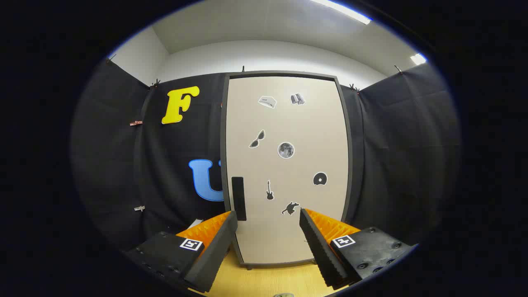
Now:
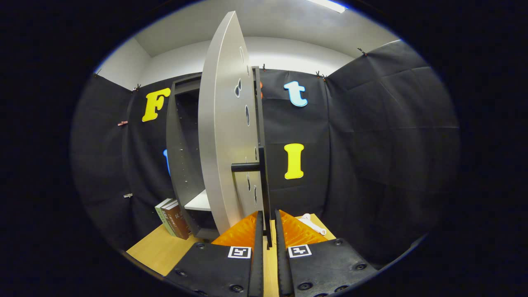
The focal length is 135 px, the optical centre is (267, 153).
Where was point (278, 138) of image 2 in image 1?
hidden
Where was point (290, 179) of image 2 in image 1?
hidden
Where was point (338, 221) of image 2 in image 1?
hidden
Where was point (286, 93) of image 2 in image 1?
hidden
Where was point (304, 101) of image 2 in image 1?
hidden
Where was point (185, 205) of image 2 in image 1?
hidden
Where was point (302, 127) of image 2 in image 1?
hidden
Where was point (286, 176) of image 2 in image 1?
hidden
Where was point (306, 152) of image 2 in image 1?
hidden
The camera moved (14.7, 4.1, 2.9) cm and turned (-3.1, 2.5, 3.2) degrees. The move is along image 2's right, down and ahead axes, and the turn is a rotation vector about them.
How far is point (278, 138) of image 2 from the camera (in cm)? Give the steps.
Same point in image 1: hidden, so can't triangulate
Depth ≈ 104.4 cm
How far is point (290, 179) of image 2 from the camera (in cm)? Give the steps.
Same point in image 1: hidden, so can't triangulate
Depth ≈ 110.0 cm
